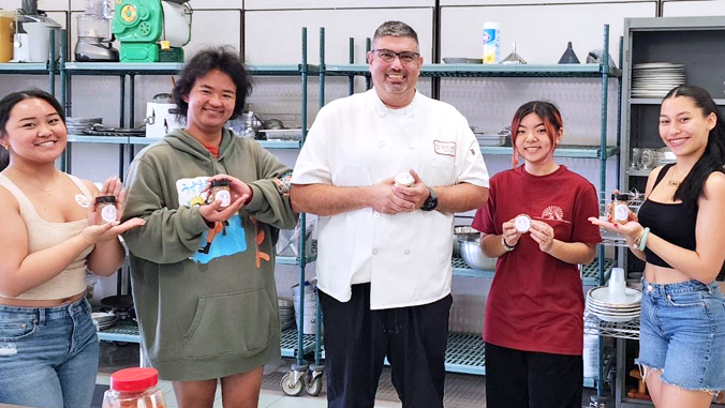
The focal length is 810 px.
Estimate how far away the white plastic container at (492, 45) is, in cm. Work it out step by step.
Opposite edges: (491, 22), (491, 63)
Real size ≈ 22.1 cm
Apparent size = 63 - 22 = 41 px
Distance = focal length · real size / apparent size = 810 · 22.1 / 41 = 436.6 cm
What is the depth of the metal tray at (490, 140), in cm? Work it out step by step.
Opposite edges: (476, 139), (509, 139)
Real size ≈ 17.3 cm
Apparent size = 509 - 476 = 33 px
Distance = focal length · real size / apparent size = 810 · 17.3 / 33 = 424.6 cm
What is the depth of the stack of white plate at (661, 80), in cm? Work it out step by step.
Opposite edges: (631, 80), (686, 80)
Real size ≈ 27.8 cm
Apparent size = 686 - 631 = 55 px
Distance = focal length · real size / apparent size = 810 · 27.8 / 55 = 409.4 cm
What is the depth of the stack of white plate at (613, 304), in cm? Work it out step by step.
Opposite edges: (585, 302), (640, 306)
Real size ≈ 23.6 cm
Apparent size = √((640 - 585)² + (306 - 302)²) = 55 px
Distance = focal length · real size / apparent size = 810 · 23.6 / 55 = 347.6 cm
